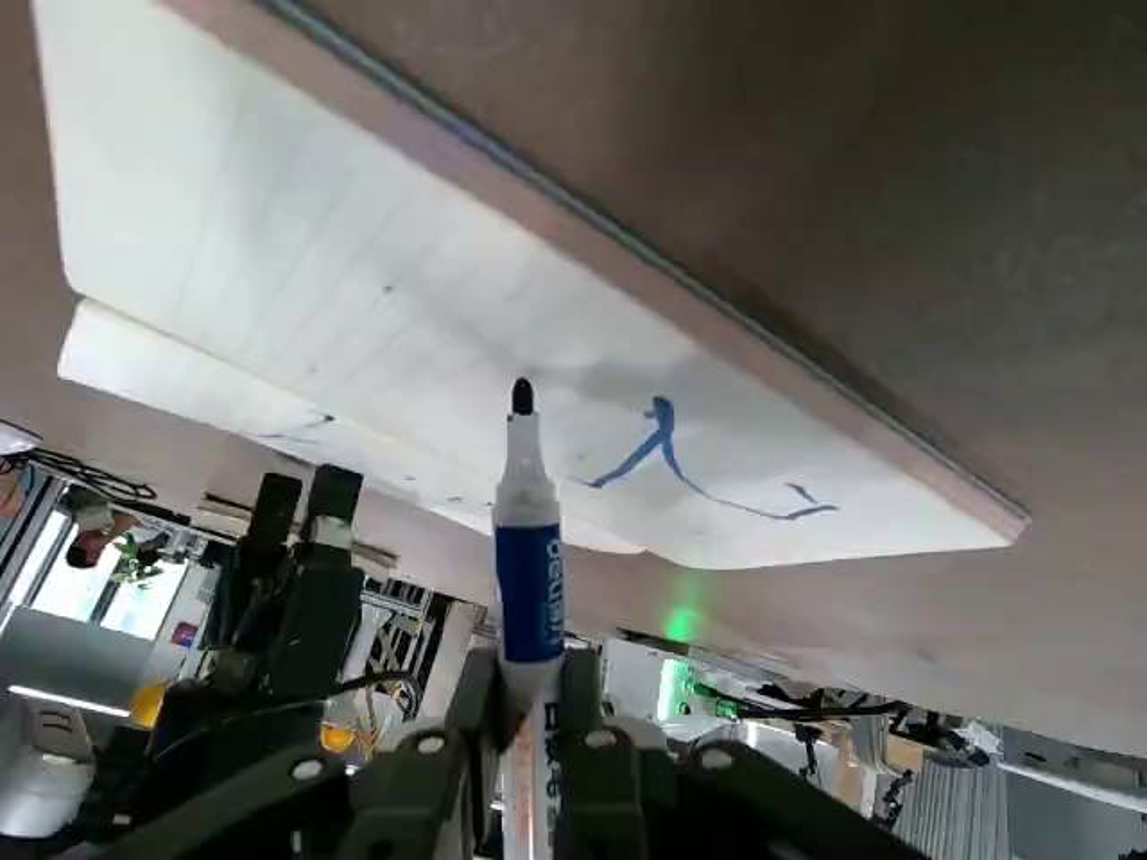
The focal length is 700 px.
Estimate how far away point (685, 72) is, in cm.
7.8
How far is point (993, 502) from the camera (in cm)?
15.9
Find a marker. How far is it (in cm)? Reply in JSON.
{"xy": [527, 515], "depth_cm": 13.3}
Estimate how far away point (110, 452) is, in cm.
63.6
